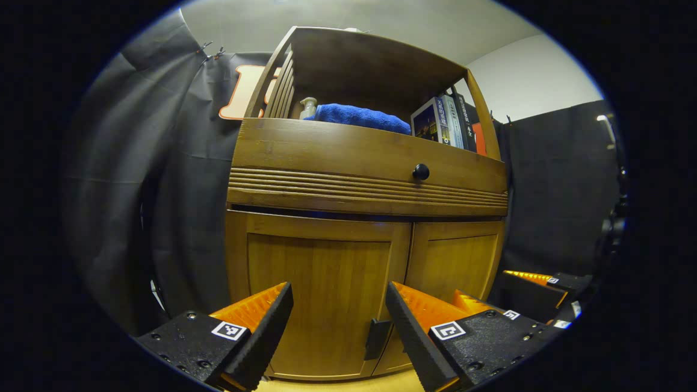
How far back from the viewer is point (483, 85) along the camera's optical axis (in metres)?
1.046

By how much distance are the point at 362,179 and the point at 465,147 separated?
0.363 metres

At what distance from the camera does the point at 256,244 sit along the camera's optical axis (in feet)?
0.724

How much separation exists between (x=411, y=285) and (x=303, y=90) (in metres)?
0.773

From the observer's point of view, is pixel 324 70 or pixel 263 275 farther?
pixel 324 70

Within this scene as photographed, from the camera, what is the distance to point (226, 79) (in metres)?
0.530

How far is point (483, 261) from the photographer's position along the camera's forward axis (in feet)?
1.006

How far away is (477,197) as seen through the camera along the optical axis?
0.297 meters

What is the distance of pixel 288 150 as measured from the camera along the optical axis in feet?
0.788

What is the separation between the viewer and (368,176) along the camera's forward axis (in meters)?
0.257

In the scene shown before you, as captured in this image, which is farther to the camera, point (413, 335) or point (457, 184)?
point (457, 184)

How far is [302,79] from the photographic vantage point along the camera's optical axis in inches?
22.31

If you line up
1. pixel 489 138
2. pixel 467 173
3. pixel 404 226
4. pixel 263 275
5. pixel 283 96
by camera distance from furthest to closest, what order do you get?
1. pixel 283 96
2. pixel 489 138
3. pixel 467 173
4. pixel 404 226
5. pixel 263 275

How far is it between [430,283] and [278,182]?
0.301m

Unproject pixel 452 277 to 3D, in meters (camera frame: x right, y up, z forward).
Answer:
(0.194, -0.170, 0.288)

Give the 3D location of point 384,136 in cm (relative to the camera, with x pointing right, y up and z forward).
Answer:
(5.6, 10.2, 27.5)

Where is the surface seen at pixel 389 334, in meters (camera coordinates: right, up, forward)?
(0.077, -0.286, 0.259)

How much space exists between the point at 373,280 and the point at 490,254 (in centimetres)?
27.2

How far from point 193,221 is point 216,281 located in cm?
24.4

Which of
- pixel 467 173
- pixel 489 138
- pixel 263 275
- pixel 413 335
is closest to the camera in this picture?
pixel 413 335

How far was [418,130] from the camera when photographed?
1.902 ft

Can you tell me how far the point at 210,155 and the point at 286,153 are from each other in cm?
46.1

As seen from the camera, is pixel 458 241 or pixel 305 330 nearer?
pixel 305 330
